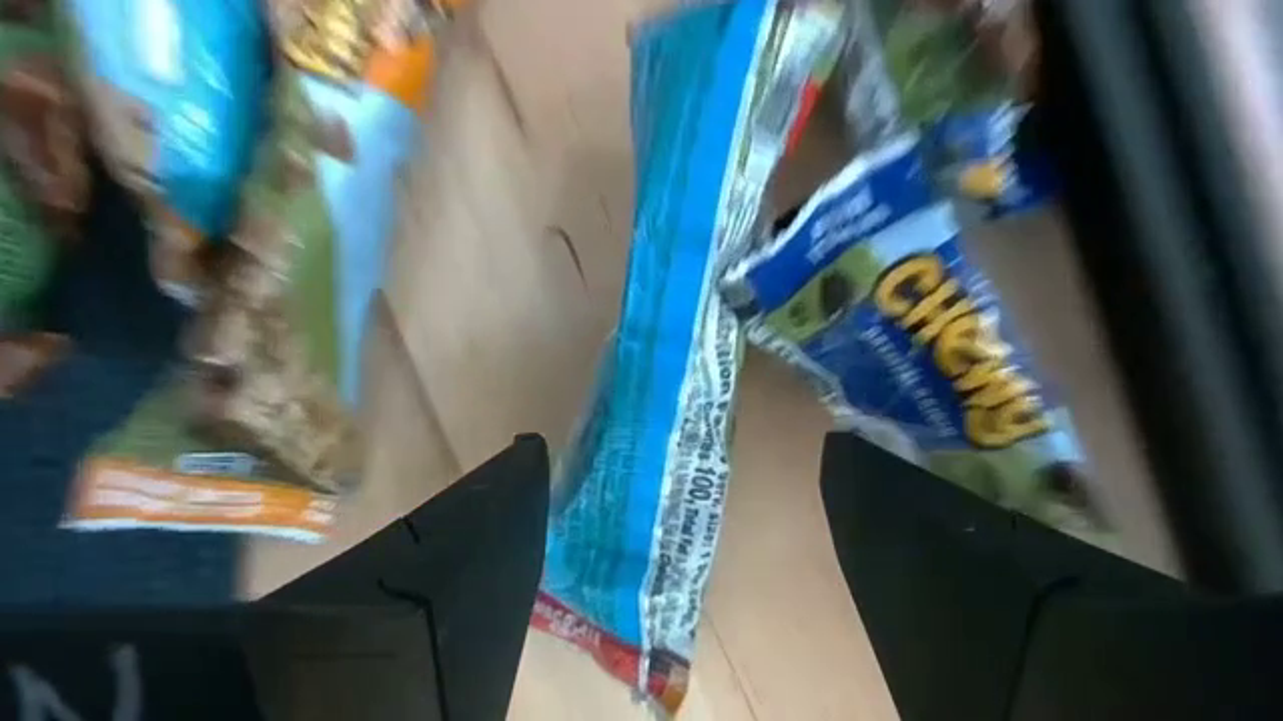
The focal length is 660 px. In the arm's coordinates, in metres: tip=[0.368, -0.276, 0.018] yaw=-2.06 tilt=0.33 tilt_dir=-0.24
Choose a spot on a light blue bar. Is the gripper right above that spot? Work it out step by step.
Light blue bar: pixel (678, 343)
Going straight down, the gripper lands at: (701, 468)
Gap right in the picture ≈ -0.004 m
Gap up in the picture ≈ 0.022 m
Picture right, in the arm's axes = (cos(yaw), sin(yaw)) = (cos(-2.06), sin(-2.06)) = (-0.470, -0.883)
Picture up, in the arm's axes = (-sin(yaw), cos(yaw)) = (0.883, -0.470)
Move = gap right × picture right + gap up × picture up = -0.004 × (-0.470, -0.883) + 0.022 × (0.883, -0.470) = (0.021, -0.007) m
New position = tip + move = (0.368, -0.276) + (0.021, -0.007) = (0.389, -0.283) m
Distance to move = √(0.021² + (-0.007)²) = 0.022 m
Lined up (within 0.02 m)? 0.022 ≥ 0.02, so no
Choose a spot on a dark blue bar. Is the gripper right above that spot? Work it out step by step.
Dark blue bar: pixel (907, 317)
Going straight down, the gripper lands at: (701, 468)
Gap right in the picture ≈ 0.032 m
Gap up in the picture ≈ 0.025 m
Picture right, in the arm's axes = (cos(yaw), sin(yaw)) = (cos(-2.06), sin(-2.06)) = (-0.470, -0.883)
Picture up, in the arm's axes = (-sin(yaw), cos(yaw)) = (0.883, -0.470)
Move = gap right × picture right + gap up × picture up = 0.032 × (-0.470, -0.883) + 0.025 × (0.883, -0.470) = (0.007, -0.040) m
New position = tip + move = (0.368, -0.276) + (0.007, -0.040) = (0.375, -0.316) m
Distance to move = √(0.007² + (-0.040)²) = 0.041 m
Lined up (within 0.02 m)? 0.041 ≥ 0.02, so no
